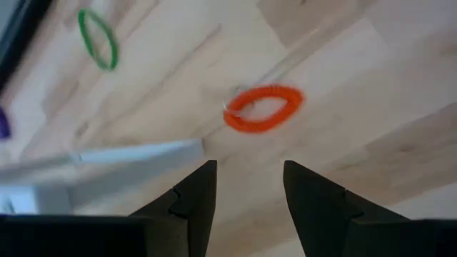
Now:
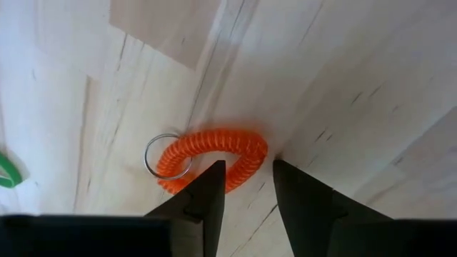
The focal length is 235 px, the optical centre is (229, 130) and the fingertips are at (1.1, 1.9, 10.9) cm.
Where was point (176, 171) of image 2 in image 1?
[238, 107]
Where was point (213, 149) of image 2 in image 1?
[271, 96]
